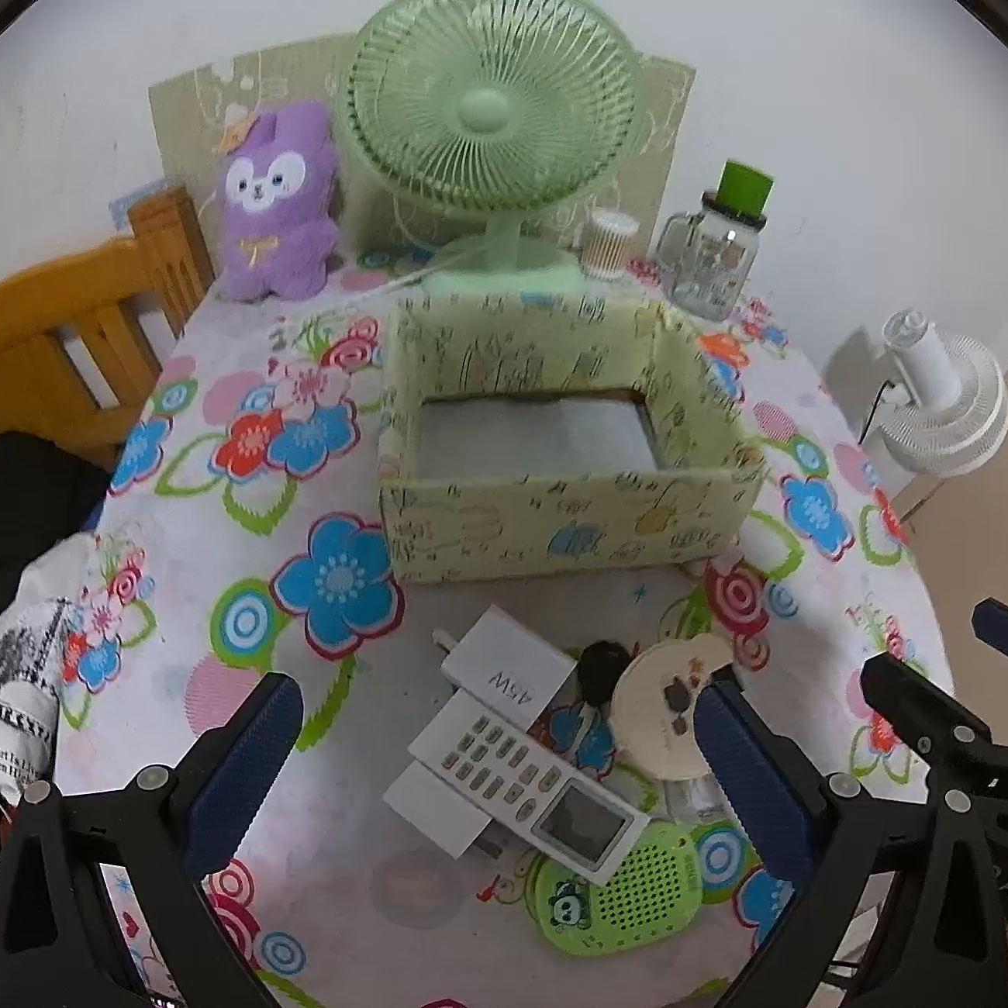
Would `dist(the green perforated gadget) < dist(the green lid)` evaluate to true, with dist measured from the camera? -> yes
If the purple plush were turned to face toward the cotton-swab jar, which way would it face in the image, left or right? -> right
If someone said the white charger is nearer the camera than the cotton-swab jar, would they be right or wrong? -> right
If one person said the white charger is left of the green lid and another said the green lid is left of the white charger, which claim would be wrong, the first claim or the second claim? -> the second claim
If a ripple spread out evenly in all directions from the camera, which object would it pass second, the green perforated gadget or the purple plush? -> the purple plush
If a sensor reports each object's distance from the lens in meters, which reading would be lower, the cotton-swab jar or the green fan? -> the green fan
